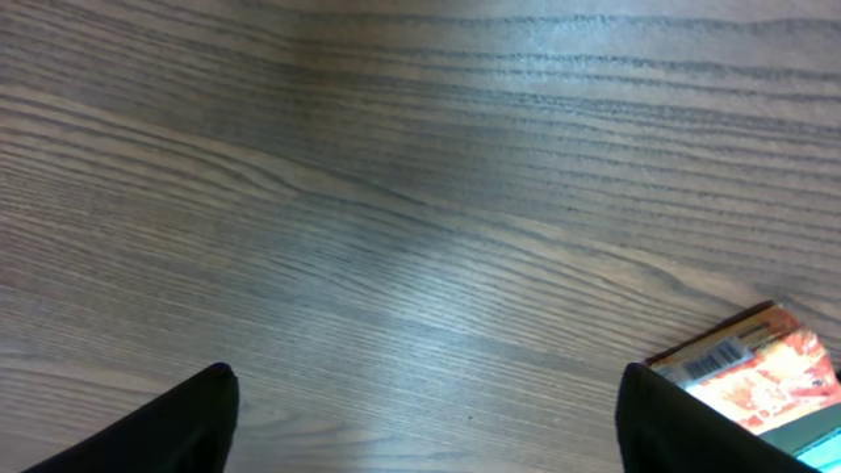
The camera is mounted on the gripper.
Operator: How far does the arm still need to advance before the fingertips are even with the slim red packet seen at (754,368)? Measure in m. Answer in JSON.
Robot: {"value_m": 0.083}
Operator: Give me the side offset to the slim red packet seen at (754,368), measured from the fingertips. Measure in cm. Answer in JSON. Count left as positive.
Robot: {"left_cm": -16.0}
